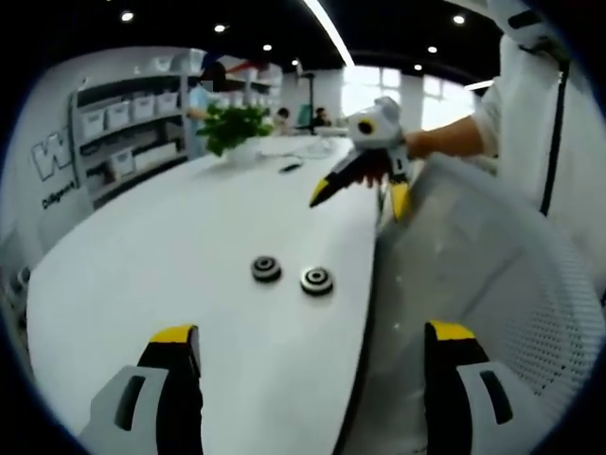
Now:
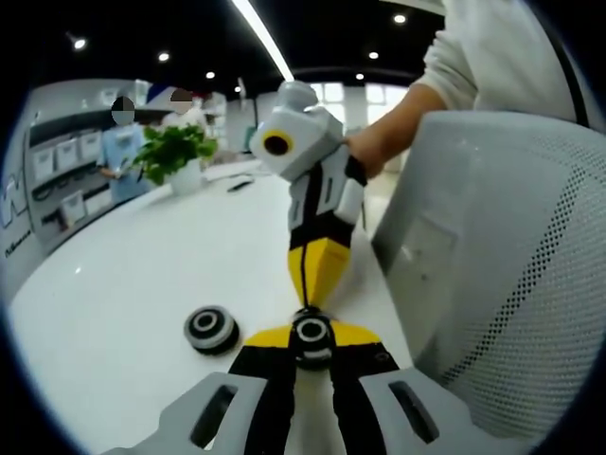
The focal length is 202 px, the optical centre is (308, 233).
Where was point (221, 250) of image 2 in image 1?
[274, 222]
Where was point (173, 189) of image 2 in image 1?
[231, 160]
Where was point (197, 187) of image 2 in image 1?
[253, 161]
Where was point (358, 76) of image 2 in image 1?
[416, 66]
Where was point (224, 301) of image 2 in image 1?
[274, 255]
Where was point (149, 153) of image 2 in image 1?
[210, 128]
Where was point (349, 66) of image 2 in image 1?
[408, 56]
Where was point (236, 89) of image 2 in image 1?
[293, 62]
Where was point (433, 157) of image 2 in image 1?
[426, 187]
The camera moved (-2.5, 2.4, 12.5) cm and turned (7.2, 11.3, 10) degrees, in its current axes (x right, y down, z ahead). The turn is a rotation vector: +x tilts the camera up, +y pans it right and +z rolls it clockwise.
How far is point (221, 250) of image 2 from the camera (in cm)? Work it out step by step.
In image 1: (274, 222)
Lens distortion: too large to triangulate
Estimated depth ≈ 26.1 cm
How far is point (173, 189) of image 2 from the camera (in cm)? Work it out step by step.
In image 1: (231, 160)
Lens distortion: too large to triangulate
Estimated depth ≈ 66.0 cm
